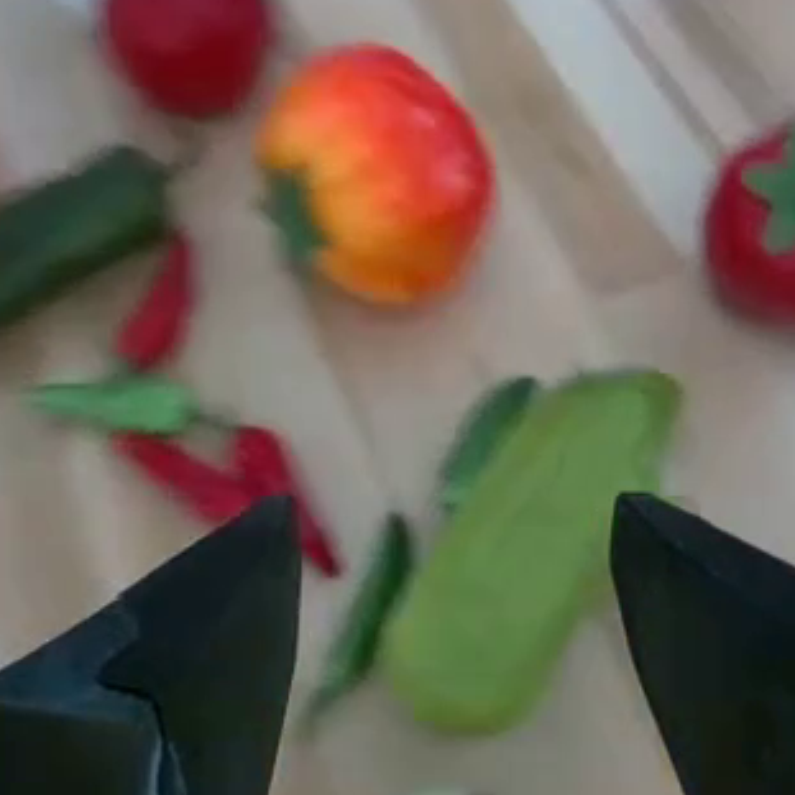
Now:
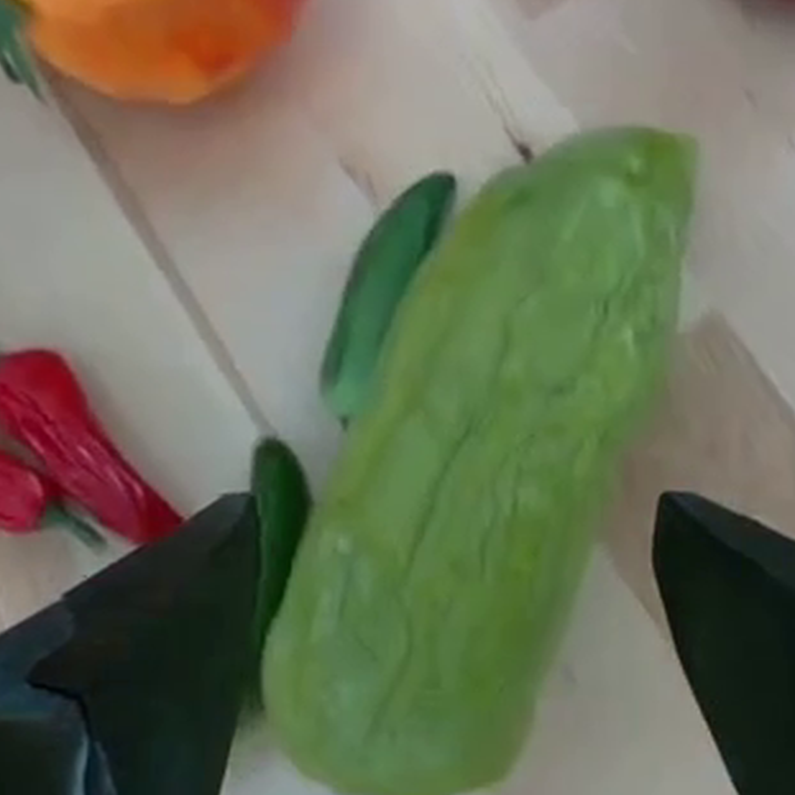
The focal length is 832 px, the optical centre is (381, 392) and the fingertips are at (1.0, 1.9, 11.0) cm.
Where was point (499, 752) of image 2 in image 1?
[518, 711]
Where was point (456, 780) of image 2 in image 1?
[491, 720]
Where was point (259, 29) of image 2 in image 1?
[444, 274]
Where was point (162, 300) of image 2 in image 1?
[342, 416]
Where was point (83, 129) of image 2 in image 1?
[312, 308]
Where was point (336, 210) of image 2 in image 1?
[460, 385]
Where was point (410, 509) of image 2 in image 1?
[480, 568]
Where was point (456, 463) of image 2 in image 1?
[509, 546]
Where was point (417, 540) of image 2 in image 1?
[483, 585]
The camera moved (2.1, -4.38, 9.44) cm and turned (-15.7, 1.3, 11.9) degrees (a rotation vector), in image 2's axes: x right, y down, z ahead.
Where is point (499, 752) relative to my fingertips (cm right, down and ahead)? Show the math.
Match in image 1: (518, 711)
Lens distortion: small
Corrected for the turn = (518, 711) rotated by (15.7, -1.3, -11.9) degrees = (527, 439)
Disparity in y = 439 - 752 = -313 px
Pixels from centre = 439 - 392 = 47 px
Depth = (focal length · move down - pixels from centre · move ahead) / disparity = (832 · (-4.38) - 47 · 9.44) / (-313) = (-3644.16 - 443.68) / (-313) = -4087.84 / (-313) = 13.1 cm
Right of the camera = (x - centre x) · depth / focal length = (499 - 381) · 13.1 / 832 = 1.9 cm
Down from the camera = (y - centre y) · depth / focal length = (752 - 392) · 13.1 / 832 = 5.7 cm
Offset = (right, down, depth) - fingertips = (1.9, 5.7, 13.1) - (1.0, 1.9, 11.0) = (0.9, 3.8, 2.1) cm
Between the fingers? no
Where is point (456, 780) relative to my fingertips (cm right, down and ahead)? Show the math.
Match in image 1: (491, 720)
Lens distortion: small
Corrected for the turn = (491, 720) rotated by (15.7, -1.3, -11.9) degrees = (504, 452)
Disparity in y = 452 - 780 = -328 px
Pixels from centre = 452 - 392 = 60 px
Depth = (focal length · move down - pixels from centre · move ahead) / disparity = (832 · (-4.38) - 60 · 9.44) / (-328) = (-3644.16 - 566.4) / (-328) = -4210.56 / (-328) = 12.8 cm
Right of the camera = (x - centre x) · depth / focal length = (456 - 381) · 12.8 / 832 = 1.2 cm
Down from the camera = (y - centre y) · depth / focal length = (780 - 392) · 12.8 / 832 = 6.0 cm
Offset = (right, down, depth) - fingertips = (1.2, 6.0, 12.8) - (1.0, 1.9, 11.0) = (0.2, 4.1, 1.8) cm
Between the fingers? no
